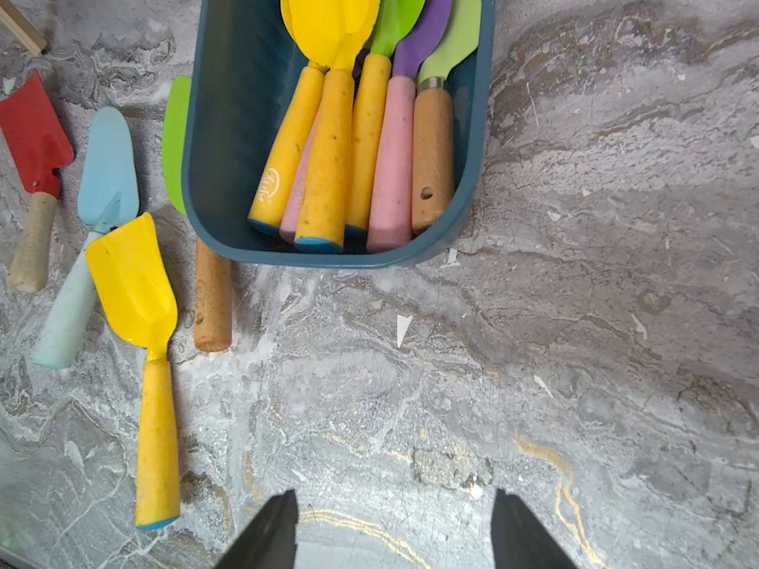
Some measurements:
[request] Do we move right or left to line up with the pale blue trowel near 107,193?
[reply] Left
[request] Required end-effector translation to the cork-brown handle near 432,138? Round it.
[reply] 2cm right, 7cm up and 15cm forward
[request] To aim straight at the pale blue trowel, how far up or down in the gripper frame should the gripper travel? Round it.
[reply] 2cm up
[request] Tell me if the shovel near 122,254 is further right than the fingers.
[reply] No
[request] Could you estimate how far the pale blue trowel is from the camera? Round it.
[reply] 31cm
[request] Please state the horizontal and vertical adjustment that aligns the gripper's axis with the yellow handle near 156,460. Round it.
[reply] 16cm left and 12cm down
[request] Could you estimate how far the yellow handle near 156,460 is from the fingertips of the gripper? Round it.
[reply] 23cm
